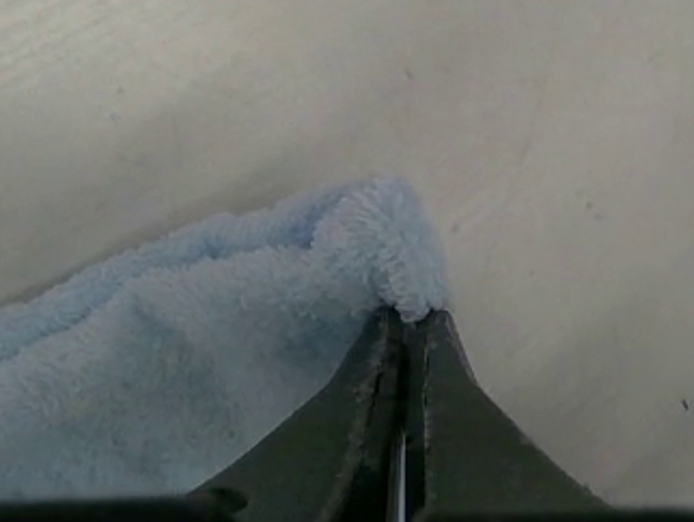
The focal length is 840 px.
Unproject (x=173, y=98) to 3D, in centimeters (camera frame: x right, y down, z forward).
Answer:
(-3.8, -3.7, 19.3)

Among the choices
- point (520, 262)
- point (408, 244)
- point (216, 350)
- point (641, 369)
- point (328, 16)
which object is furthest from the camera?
point (641, 369)

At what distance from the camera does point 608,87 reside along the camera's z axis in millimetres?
234

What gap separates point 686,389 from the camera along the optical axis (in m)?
0.26

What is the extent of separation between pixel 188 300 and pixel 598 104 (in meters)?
0.13

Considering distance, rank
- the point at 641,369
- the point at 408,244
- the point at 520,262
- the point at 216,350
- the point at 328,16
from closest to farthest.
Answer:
1. the point at 408,244
2. the point at 216,350
3. the point at 328,16
4. the point at 520,262
5. the point at 641,369

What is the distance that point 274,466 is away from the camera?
86 millimetres

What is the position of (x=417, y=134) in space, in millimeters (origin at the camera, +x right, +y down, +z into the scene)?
(18, -33, 215)

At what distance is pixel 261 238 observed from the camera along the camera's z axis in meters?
0.17

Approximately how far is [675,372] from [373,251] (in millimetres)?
154

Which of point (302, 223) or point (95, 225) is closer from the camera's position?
point (302, 223)

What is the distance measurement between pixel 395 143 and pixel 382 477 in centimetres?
14.1

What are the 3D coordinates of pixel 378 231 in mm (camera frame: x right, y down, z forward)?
(6, -5, 149)

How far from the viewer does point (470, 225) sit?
22.4cm

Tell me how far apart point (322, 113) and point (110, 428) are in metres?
0.08

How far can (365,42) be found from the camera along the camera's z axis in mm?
206

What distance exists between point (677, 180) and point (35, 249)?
7.06 inches

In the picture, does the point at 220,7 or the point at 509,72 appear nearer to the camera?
the point at 220,7

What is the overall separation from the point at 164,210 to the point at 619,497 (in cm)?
16.3

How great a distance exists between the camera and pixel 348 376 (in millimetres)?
113

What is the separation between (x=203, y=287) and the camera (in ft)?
0.57

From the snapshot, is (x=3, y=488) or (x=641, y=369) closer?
(x=3, y=488)

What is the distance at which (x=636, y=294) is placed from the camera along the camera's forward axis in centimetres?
24.9
